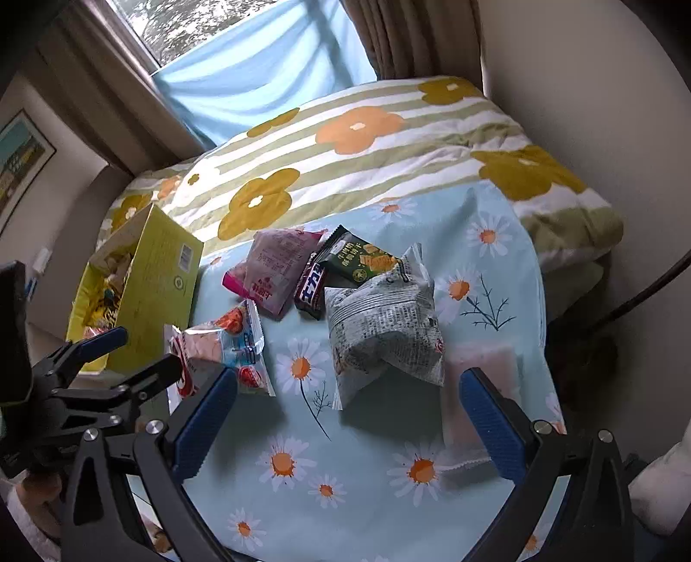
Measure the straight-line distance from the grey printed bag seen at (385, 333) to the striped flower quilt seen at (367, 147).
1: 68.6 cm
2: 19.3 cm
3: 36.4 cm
1

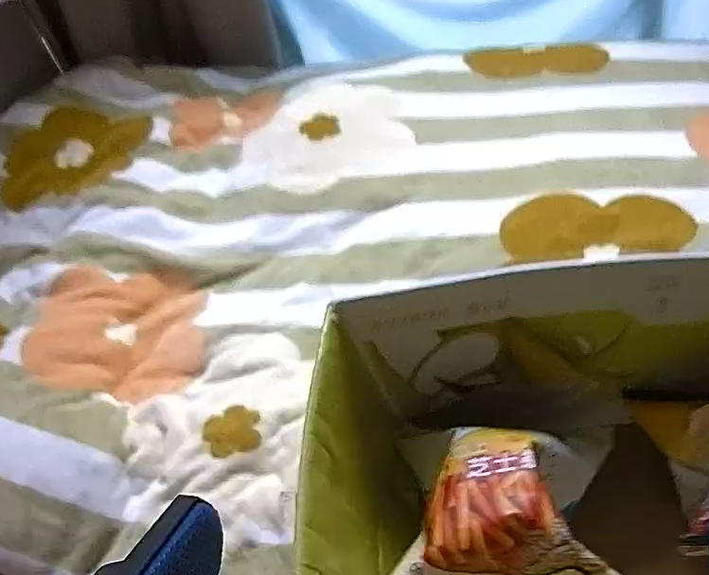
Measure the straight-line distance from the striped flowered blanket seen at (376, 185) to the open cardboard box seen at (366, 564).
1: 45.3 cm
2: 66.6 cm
2

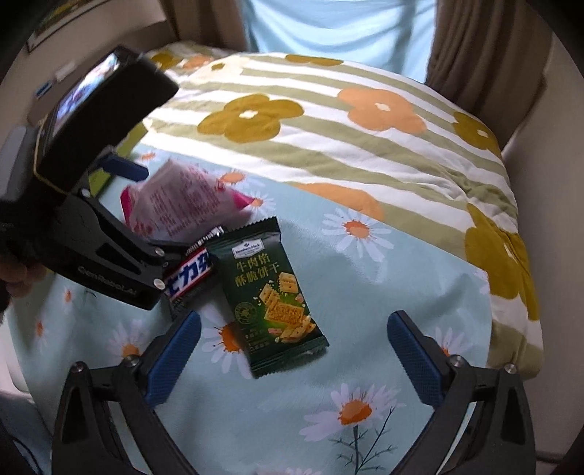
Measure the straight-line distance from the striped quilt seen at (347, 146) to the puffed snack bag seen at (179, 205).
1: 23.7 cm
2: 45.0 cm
2

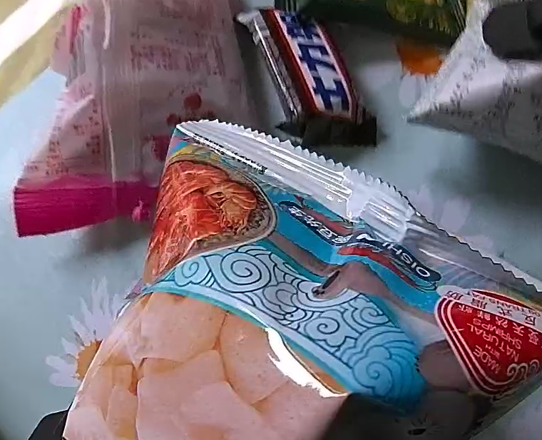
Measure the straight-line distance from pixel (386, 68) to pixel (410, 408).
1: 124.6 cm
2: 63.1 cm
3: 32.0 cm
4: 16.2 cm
4

